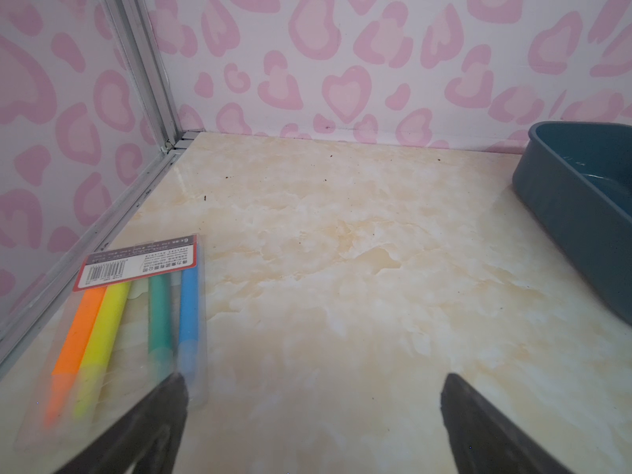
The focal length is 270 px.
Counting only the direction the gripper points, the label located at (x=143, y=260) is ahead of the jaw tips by 13 centimeters.
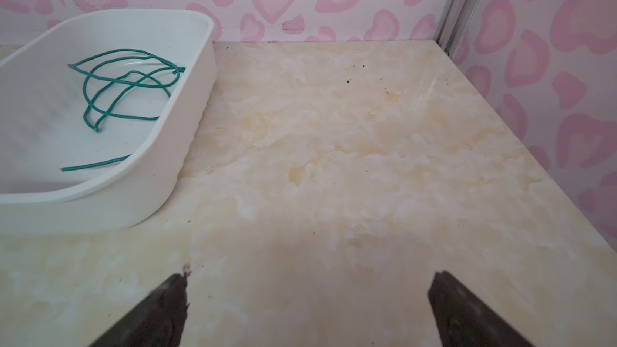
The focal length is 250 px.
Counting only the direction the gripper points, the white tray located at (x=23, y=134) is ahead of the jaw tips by 14 centimeters.
